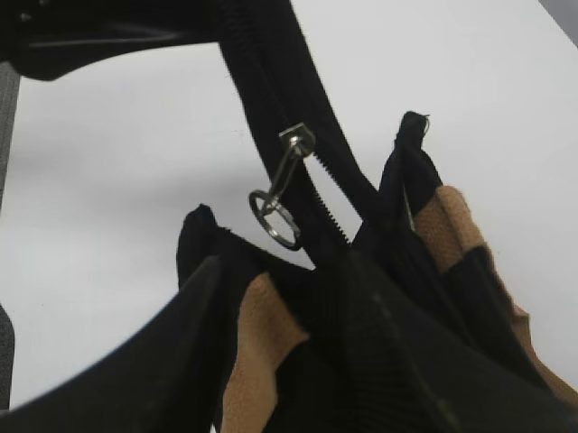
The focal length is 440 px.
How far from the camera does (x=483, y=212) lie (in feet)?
1.226

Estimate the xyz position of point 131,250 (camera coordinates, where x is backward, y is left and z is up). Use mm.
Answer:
(-370, 133, -42)

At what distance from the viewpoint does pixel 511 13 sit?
0.500 meters

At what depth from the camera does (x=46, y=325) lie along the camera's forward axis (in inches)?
13.59

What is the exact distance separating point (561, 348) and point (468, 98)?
23.8 cm

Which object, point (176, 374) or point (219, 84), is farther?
point (219, 84)

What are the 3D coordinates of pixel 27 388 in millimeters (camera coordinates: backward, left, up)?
(-322, 191, -136)

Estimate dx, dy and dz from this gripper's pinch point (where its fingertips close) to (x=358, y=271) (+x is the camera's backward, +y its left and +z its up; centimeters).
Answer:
(1.4, -1.8, 0.8)

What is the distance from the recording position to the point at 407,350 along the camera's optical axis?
0.249 ft

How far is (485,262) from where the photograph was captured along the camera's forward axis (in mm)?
137

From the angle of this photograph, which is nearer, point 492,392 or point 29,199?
point 492,392

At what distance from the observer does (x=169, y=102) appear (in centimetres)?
45.4

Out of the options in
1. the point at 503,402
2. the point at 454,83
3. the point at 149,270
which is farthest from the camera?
the point at 454,83

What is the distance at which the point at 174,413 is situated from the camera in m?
0.063

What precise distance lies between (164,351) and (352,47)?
46.2 centimetres

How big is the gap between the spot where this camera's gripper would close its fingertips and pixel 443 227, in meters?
0.057

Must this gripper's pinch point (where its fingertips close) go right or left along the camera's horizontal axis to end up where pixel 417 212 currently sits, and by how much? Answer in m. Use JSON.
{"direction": "right", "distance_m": 0.045}

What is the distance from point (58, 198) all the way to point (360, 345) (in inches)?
14.90

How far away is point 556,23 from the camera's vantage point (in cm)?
48.6

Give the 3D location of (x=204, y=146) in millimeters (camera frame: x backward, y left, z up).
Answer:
(-420, 82, 51)

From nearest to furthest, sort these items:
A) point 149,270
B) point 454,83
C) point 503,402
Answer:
point 503,402 < point 149,270 < point 454,83

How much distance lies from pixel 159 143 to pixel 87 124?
82 millimetres

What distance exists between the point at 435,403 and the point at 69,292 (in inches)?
14.12

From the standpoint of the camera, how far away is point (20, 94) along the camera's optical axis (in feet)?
1.558

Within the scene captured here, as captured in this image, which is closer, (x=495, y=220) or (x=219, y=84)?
(x=495, y=220)

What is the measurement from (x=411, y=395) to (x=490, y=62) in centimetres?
46.9

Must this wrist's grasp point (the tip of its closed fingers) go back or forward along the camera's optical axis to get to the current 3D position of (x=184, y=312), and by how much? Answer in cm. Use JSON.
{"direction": "back", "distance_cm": 3.4}
